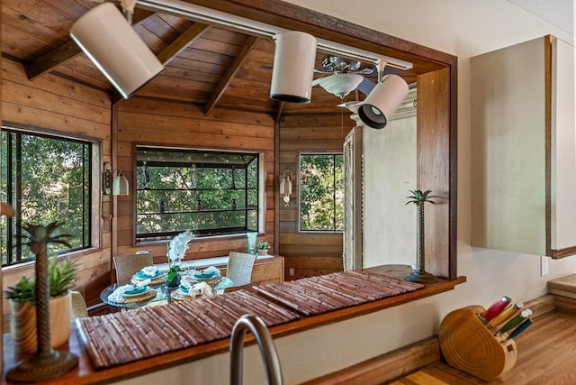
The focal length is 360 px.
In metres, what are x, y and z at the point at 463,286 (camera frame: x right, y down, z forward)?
(0.73, 0.39, 1.48)

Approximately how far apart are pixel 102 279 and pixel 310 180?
2.85 m

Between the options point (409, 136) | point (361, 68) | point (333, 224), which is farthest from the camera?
point (333, 224)

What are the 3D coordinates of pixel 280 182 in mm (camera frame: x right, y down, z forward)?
(-106, -138, 4949)

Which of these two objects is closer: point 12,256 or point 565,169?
point 565,169

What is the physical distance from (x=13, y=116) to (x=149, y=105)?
4.88ft

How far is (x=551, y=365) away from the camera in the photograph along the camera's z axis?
1.28 meters

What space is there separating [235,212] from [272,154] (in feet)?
3.10

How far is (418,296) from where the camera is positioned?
1284mm

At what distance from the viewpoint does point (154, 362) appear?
0.79 metres

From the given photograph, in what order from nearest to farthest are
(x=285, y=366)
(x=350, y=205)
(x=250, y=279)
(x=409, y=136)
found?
(x=285, y=366), (x=409, y=136), (x=350, y=205), (x=250, y=279)

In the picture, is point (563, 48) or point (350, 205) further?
point (350, 205)

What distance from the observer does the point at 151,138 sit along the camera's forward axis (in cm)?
414

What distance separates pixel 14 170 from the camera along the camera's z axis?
2.94 m

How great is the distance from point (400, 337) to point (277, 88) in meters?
0.98

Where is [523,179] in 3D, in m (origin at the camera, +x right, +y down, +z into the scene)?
(0.92, -0.05, 1.40)

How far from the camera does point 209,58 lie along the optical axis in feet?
12.0

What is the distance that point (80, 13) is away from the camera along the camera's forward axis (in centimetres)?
257

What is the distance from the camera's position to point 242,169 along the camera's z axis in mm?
4883

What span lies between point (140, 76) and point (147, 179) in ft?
12.1

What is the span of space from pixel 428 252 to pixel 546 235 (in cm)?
42

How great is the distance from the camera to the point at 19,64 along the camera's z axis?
2.92 meters

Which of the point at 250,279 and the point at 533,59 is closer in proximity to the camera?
the point at 533,59
